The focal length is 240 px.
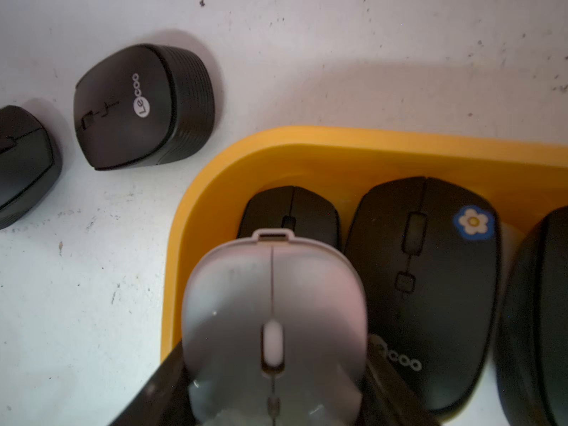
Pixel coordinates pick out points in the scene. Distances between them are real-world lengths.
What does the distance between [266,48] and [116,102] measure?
9.0cm

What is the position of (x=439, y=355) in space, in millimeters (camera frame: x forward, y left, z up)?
(90, -58, -50)

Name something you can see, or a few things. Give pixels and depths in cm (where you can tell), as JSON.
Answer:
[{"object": "box", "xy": [319, 139]}, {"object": "black mouse", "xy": [142, 107], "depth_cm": 12.8}, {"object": "table", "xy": [60, 331], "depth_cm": 19.4}]

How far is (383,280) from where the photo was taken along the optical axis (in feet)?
0.320

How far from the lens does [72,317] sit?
0.190m

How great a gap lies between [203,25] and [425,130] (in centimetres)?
14.4

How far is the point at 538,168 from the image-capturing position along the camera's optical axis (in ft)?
0.249

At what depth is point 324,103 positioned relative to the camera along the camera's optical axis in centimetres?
13.9

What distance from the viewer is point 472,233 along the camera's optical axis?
92 millimetres

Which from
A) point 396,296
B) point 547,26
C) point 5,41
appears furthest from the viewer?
point 5,41

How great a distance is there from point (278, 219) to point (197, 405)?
75 mm

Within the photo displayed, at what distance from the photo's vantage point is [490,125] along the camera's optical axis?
4.96 inches

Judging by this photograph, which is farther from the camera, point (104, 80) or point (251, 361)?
point (104, 80)

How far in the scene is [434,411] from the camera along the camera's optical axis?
89 mm

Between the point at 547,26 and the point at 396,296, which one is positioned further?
the point at 547,26

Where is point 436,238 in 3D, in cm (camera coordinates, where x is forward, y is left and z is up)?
(9.5, -6.0, -0.9)

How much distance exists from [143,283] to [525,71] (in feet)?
0.844

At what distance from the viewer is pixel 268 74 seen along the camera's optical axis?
14.3 centimetres
